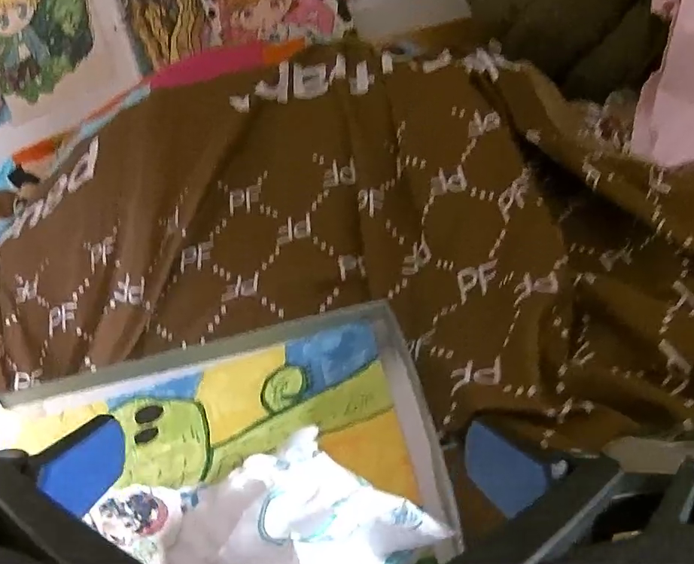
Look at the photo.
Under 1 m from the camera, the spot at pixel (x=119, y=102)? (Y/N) Y
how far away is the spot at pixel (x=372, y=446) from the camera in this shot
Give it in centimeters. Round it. roughly 32 cm
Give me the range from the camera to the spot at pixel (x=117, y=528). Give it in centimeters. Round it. roughly 23 cm
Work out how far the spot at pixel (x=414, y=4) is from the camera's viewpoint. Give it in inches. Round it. roughly 37 in
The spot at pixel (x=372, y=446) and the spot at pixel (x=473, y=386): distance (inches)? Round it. roughly 3 in
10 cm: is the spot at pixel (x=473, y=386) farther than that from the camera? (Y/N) Y
